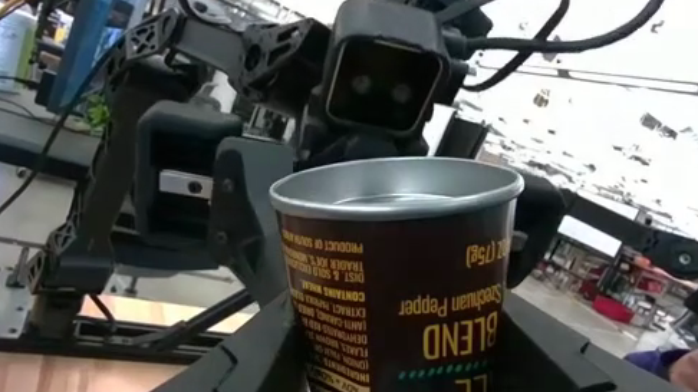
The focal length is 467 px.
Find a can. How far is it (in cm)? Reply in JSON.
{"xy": [404, 318], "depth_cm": 7.6}
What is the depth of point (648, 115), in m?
3.789
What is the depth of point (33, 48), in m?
1.139
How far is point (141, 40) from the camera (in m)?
0.456
